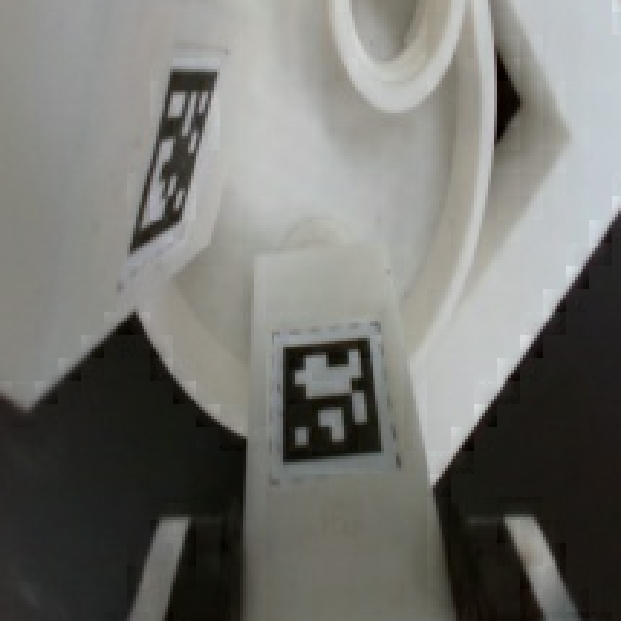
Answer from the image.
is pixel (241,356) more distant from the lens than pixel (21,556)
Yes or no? No.
